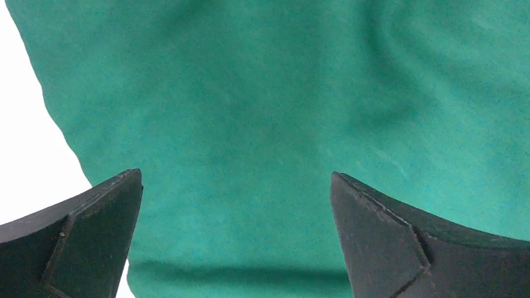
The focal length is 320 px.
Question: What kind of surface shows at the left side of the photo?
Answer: A plain white surface

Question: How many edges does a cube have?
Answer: A cube has 12 edges.

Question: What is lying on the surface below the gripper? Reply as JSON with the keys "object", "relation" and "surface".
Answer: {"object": "green cloth", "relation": "on", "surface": "white surface"}

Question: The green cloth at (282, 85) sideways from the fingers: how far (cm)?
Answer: 2.5 cm to the right

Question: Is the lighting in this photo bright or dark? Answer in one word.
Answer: Bright

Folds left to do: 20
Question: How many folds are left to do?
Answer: There are 20 folds left to do.

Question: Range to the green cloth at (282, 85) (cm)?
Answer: 17.1 cm

